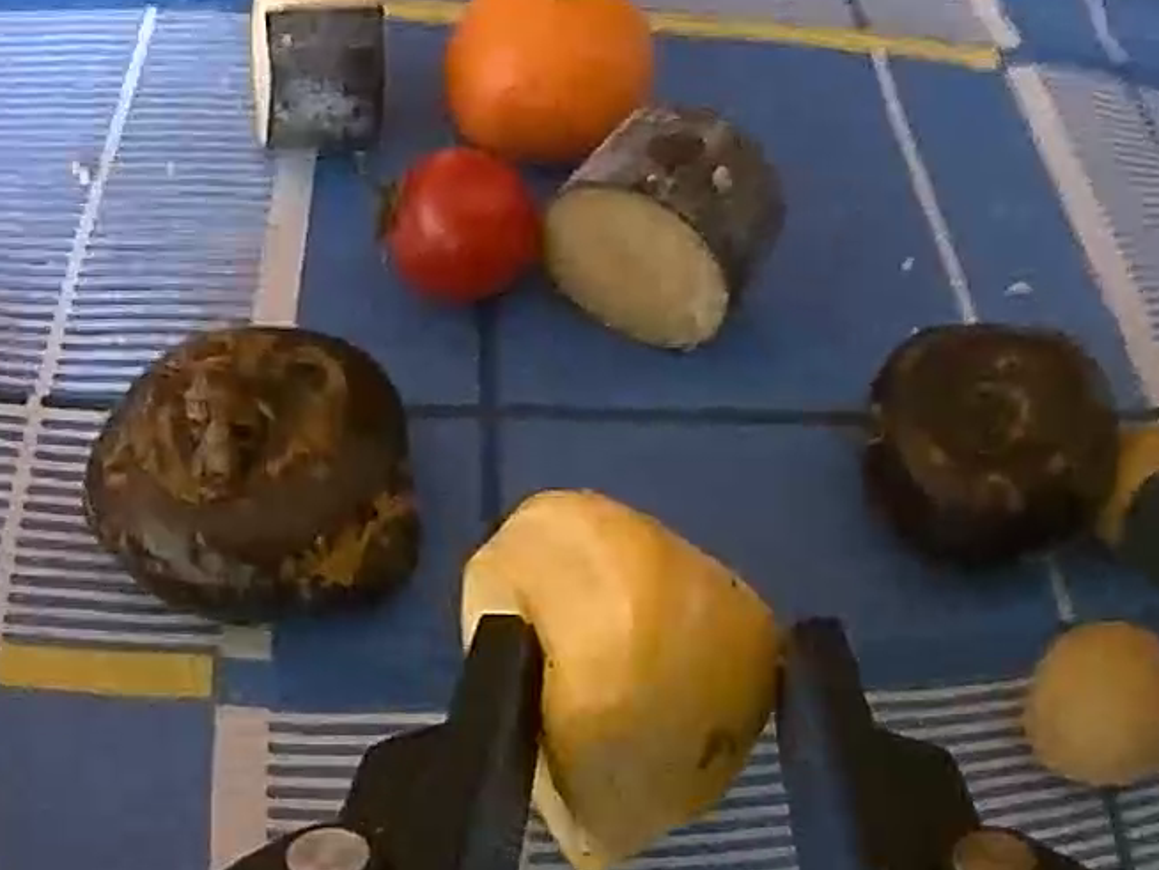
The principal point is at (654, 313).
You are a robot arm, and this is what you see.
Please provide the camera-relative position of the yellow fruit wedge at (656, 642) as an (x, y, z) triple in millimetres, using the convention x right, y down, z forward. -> [0, 29, 112]
